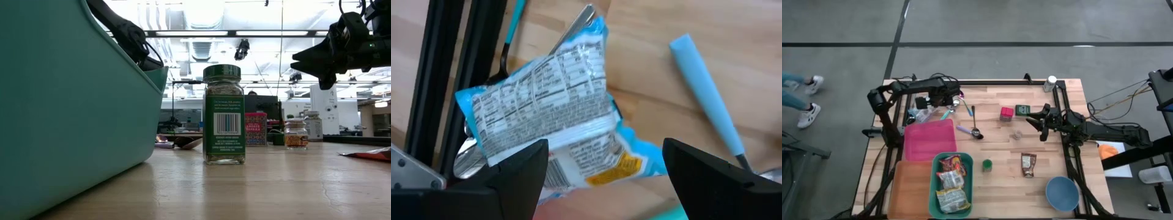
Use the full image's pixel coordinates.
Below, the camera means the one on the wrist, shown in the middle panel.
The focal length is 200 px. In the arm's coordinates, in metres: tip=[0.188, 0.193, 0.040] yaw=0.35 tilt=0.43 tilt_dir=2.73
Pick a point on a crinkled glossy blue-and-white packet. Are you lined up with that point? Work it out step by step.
Crinkled glossy blue-and-white packet: pixel (549, 116)
Going straight down, the gripper lands at: (609, 144)
Error right in the picture: about -0.036 m
Error up in the picture: about 0.016 m
Picture right, in the arm's axes = (cos(yaw), sin(yaw)) = (cos(0.35), sin(0.35)) = (0.939, 0.343)
Picture up, in the arm's axes = (-sin(yaw), cos(yaw)) = (-0.343, 0.939)
Move = error right * picture right + error up * picture up = -0.036 * (0.939, 0.343) + 0.016 * (-0.343, 0.939) = (-0.039, 0.003) m
New position = tip + move = (0.188, 0.193) + (-0.039, 0.003) = (0.149, 0.196) m
Length of the move = sqrt((-0.039)^2 + 0.003^2) = 0.039 m
Lined up (within 0.02 m)? 0.039 >= 0.02, so no
